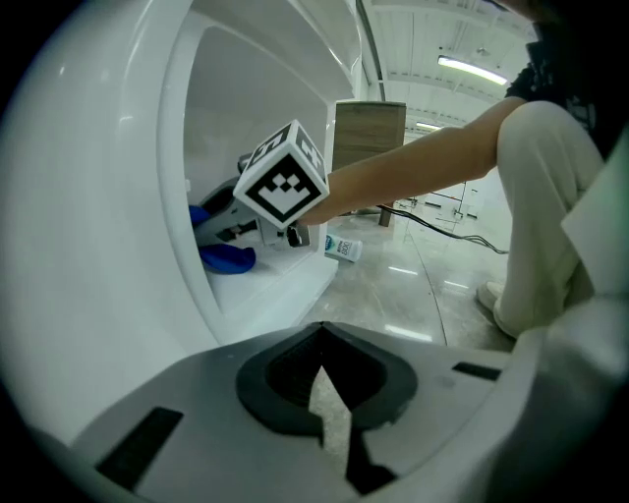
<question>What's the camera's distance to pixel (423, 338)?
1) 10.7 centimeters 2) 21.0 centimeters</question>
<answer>2</answer>
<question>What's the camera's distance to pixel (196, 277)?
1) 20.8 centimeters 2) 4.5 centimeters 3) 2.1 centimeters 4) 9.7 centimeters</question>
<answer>4</answer>
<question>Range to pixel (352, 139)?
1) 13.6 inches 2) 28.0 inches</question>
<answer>2</answer>
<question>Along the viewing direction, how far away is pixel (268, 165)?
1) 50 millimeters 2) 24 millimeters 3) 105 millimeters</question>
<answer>3</answer>
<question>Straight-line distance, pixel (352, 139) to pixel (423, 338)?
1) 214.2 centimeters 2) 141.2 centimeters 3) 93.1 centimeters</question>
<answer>3</answer>
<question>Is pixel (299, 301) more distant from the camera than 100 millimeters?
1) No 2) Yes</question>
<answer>2</answer>
